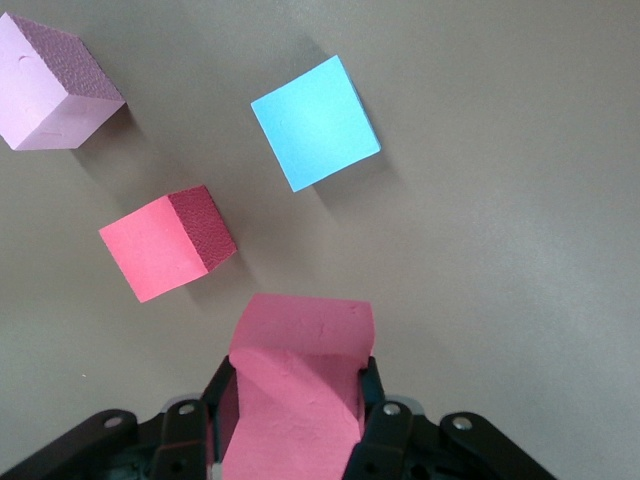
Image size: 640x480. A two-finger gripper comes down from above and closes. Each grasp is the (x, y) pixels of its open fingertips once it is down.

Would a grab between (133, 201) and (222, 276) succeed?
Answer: Yes

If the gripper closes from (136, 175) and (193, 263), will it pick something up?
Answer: No

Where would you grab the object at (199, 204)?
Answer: [[139, 200], [204, 282]]

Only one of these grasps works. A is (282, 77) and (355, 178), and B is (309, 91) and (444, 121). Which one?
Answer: A

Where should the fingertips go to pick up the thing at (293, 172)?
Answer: [[270, 155], [378, 99]]

